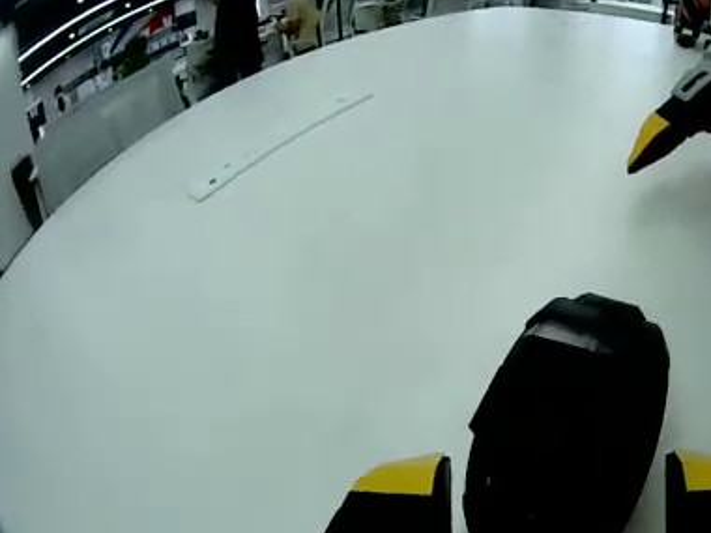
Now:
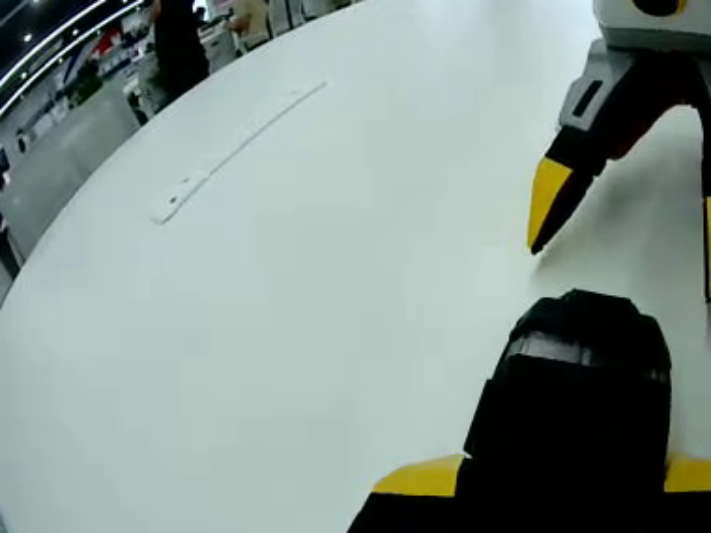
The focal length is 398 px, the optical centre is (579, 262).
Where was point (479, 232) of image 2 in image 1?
[513, 250]
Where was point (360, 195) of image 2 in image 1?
[401, 202]
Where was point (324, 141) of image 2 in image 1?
[370, 148]
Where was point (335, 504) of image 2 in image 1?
[339, 481]
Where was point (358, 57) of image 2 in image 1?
[408, 73]
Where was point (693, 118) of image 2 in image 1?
out of view
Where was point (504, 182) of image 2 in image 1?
[540, 207]
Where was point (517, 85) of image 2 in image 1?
[560, 118]
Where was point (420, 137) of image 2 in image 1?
[463, 156]
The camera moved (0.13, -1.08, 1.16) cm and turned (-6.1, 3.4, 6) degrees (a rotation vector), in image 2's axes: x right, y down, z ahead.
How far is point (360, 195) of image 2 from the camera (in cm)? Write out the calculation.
Same point in image 1: (401, 202)
Lens distortion: too large to triangulate
Estimated depth ~ 25.3 cm
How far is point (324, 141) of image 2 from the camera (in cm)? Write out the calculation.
Same point in image 1: (370, 148)
Lens distortion: too large to triangulate
Estimated depth ~ 30.7 cm
